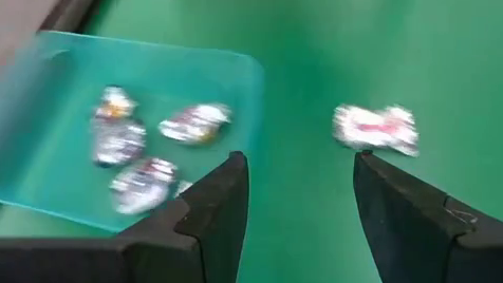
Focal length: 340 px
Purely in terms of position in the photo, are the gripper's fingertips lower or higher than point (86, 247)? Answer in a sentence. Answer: In the photo, the gripper's fingertips appear higher than point (86, 247).
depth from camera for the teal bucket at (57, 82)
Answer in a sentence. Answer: The distance between the lens and the teal bucket at (57, 82) is 278 millimeters.
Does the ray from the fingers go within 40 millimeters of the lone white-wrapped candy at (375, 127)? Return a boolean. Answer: False
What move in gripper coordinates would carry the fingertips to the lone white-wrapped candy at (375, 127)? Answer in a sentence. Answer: In the gripper's own frame, the offset from the fingertips to the lone white-wrapped candy at (375, 127) is 67 millimeters right, 46 millimeters down and 137 millimeters forward.
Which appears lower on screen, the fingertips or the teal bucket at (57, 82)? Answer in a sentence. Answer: The fingertips are lower in the picture.
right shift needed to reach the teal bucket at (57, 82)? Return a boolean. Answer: False
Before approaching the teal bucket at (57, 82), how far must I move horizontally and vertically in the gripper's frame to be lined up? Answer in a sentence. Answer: The alignment correction needed for the teal bucket at (57, 82) in the gripper frame is 186 millimeters left and 21 millimeters down.
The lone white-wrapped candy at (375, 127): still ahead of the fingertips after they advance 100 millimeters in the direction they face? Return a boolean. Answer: True
